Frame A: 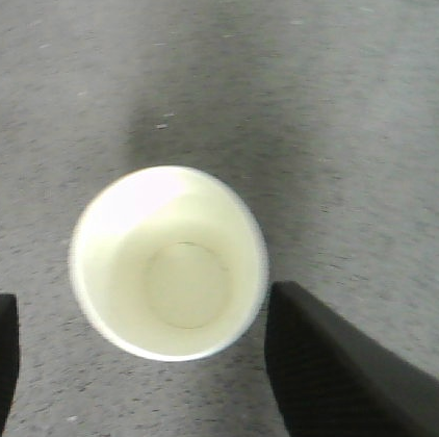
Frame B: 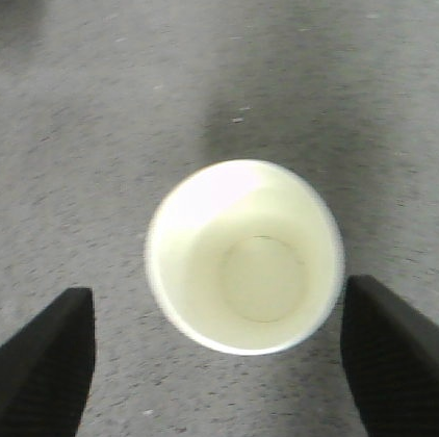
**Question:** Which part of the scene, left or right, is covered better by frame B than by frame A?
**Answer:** left

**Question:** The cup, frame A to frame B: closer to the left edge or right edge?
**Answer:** right edge

